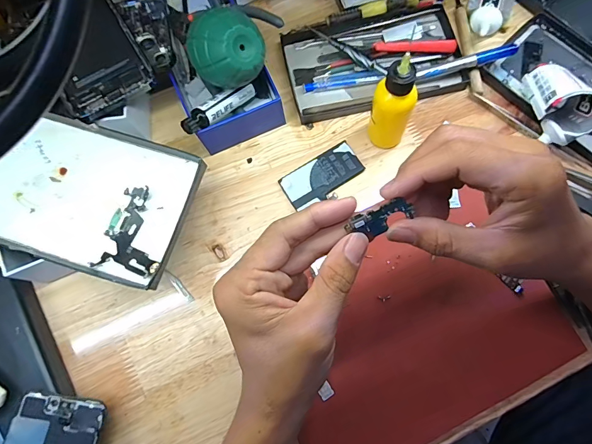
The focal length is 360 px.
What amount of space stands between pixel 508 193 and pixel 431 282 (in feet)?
0.473

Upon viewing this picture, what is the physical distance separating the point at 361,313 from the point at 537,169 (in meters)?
0.181

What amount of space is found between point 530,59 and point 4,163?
493mm

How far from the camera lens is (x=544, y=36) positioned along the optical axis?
0.360 m

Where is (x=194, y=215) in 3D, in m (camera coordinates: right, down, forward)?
(-0.092, -0.006, 0.350)

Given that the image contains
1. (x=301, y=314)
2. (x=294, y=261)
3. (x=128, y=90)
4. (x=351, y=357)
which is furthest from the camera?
(x=128, y=90)

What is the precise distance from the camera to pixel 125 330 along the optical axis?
1.072 feet

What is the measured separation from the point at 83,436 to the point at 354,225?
262 mm

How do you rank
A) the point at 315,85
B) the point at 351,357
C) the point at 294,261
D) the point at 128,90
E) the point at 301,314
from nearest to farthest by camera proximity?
the point at 301,314
the point at 294,261
the point at 351,357
the point at 128,90
the point at 315,85

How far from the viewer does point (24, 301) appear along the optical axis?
328mm

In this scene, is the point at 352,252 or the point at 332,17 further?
the point at 332,17

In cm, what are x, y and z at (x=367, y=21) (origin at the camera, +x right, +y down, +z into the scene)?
(7.7, -20.7, 37.7)

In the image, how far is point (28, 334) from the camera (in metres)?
0.312

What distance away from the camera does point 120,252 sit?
29.6 centimetres

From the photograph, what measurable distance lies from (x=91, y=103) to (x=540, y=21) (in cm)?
44.4

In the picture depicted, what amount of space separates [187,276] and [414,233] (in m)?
0.214

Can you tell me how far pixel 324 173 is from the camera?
0.345m

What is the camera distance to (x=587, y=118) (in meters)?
0.303

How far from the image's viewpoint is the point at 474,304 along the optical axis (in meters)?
0.301

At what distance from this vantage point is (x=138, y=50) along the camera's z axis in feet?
1.094

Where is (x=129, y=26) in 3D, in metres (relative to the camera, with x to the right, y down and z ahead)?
(-0.147, -0.175, 0.348)

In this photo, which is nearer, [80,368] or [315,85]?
[80,368]

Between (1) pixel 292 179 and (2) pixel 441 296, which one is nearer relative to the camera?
(2) pixel 441 296
